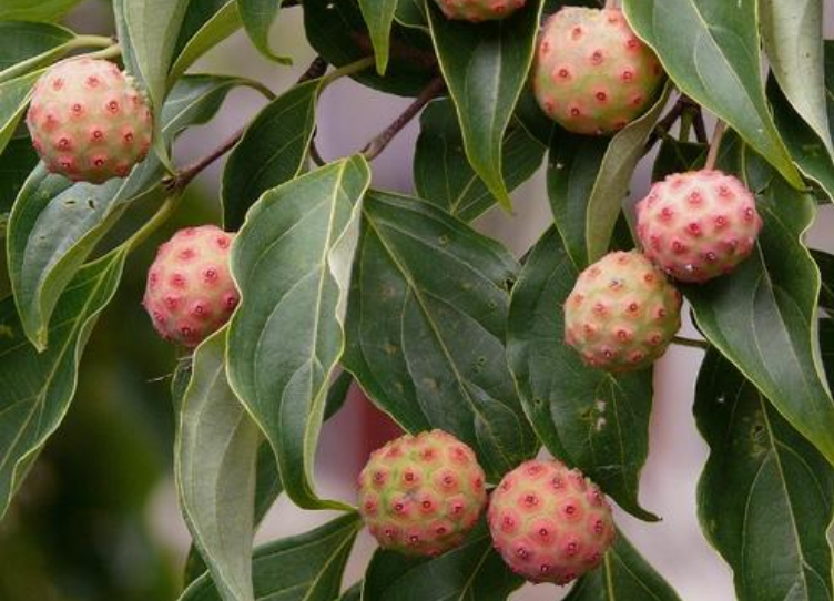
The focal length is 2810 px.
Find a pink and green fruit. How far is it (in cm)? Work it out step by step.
Pixel: (593, 71)
Endpoints: (550, 18), (633, 119)
Span in pixels = sqrt((633 - 550)^2 + (119 - 18)^2) = 131 px
True span: about 2.2 cm
Distance = focal length * true span / span in pixels = 2810 * 2.2 / 131 = 47.2 cm
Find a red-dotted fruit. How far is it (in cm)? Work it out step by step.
Pixel: (421, 493)
Endpoints: (368, 528), (476, 458)
Span in pixels = sqrt((476 - 368)^2 + (528 - 458)^2) = 129 px
True span: about 2.3 cm
Distance = focal length * true span / span in pixels = 2810 * 2.3 / 129 = 50.1 cm
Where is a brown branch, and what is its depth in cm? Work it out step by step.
Pixel: (232, 140)
Endpoints: (168, 189), (326, 61)
Span in pixels = sqrt((326 - 168)^2 + (189 - 61)^2) = 203 px
True span: about 3.8 cm
Distance = focal length * true span / span in pixels = 2810 * 3.8 / 203 = 52.6 cm
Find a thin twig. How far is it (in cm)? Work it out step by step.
Pixel: (403, 120)
Endpoints: (365, 158), (443, 79)
Span in pixels = sqrt((443 - 365)^2 + (158 - 79)^2) = 111 px
True span: about 2.0 cm
Distance = focal length * true span / span in pixels = 2810 * 2.0 / 111 = 50.6 cm
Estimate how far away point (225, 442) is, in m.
0.476
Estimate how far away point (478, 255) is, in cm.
52.1
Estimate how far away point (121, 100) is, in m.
0.480
